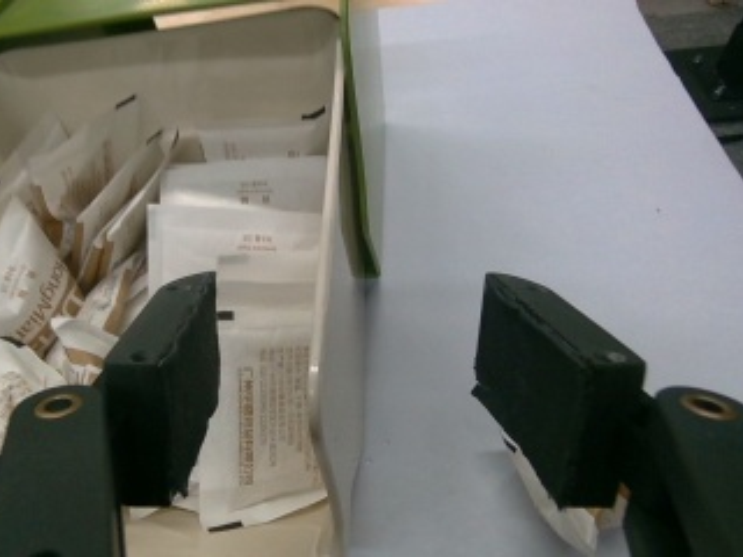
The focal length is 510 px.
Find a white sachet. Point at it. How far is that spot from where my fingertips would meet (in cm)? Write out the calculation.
Where the fingertips would meet: pixel (347, 317), depth ≈ 11.2 cm
White sachet: pixel (258, 467), depth ≈ 14.9 cm
Ahead = object depth − fingertip depth = 14.9 − 11.2 = 3.7 cm
Right of the fingertips ≈ -2.3 cm
Down from the fingertips ≈ 4.8 cm
Distance = √(ahead² + right² + down²) = √(3.7² + (-2.3)² + 4.8²) = 6.5 cm
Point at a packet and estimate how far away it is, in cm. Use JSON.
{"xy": [24, 291], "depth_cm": 16.9}
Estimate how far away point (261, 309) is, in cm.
15.1
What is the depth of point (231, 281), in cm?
15.1
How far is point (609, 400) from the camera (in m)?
0.07
